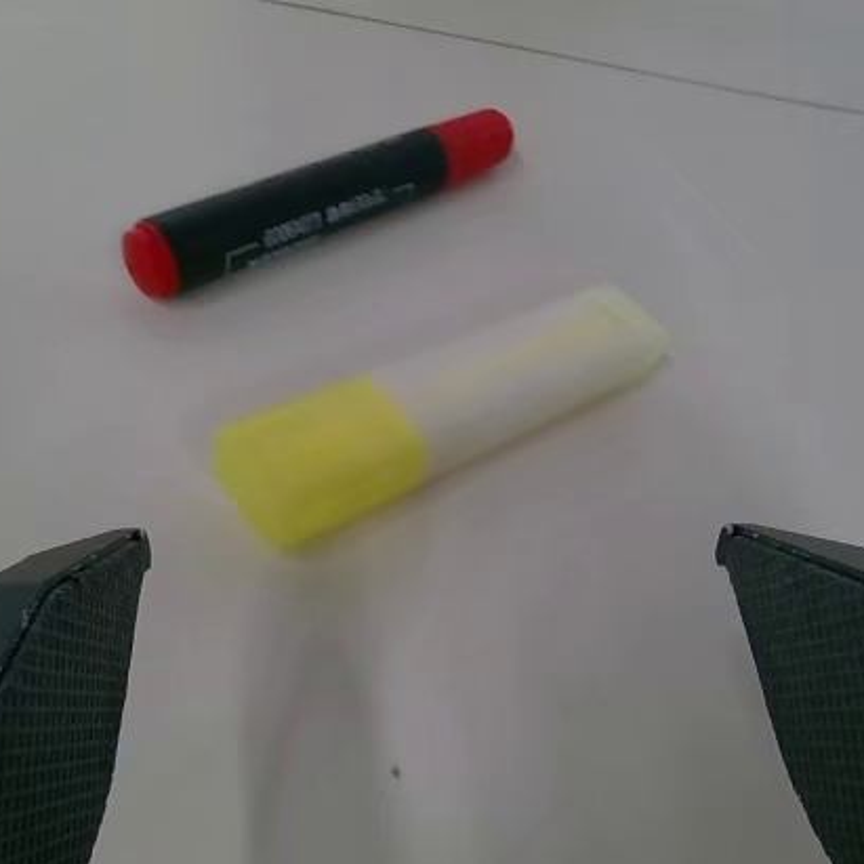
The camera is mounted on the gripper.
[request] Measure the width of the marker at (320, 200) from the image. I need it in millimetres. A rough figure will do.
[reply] Close to 18 millimeters.
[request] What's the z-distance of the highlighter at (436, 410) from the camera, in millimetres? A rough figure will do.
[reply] The camera is 166 millimeters from the highlighter at (436, 410).
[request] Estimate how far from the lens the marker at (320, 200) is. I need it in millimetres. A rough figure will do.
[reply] I'd say 204 millimeters.
